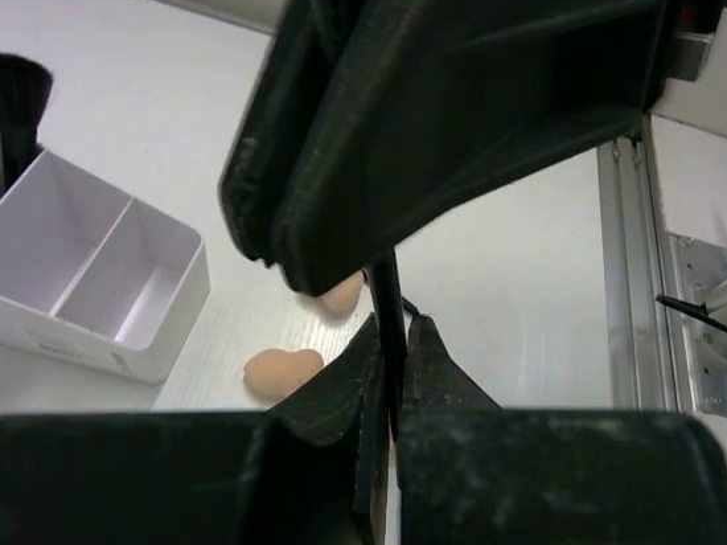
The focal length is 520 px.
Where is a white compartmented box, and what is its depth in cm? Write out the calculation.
Pixel: (103, 278)
Edges: (50, 355), (129, 196)
Size in the image = sqrt((129 - 50)^2 + (355 - 196)^2) = 178 px
True size ≈ 11.9 cm
Distance from the camera = focal length * true size / size in the image = 520 * 11.9 / 178 = 34.8 cm
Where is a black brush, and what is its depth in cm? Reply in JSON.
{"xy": [24, 80], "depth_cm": 29.0}
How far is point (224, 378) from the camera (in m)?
0.386
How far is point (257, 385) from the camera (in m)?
0.375
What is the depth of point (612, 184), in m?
0.608
